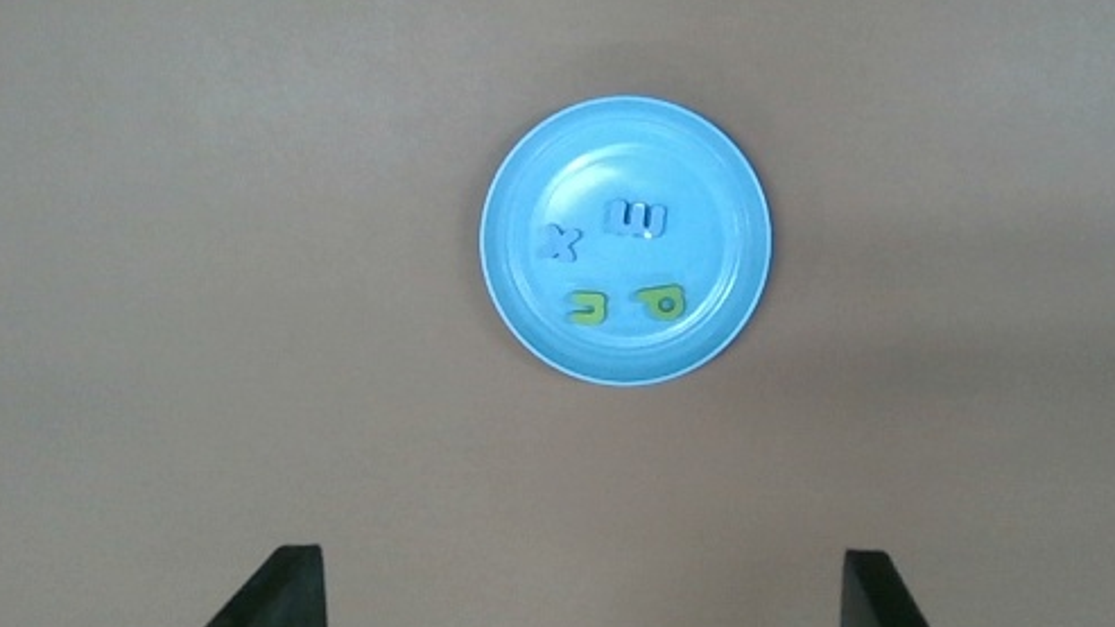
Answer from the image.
Input: What's the blue plate's width (centimetres)?
Output: I'd say 19.9 centimeters.
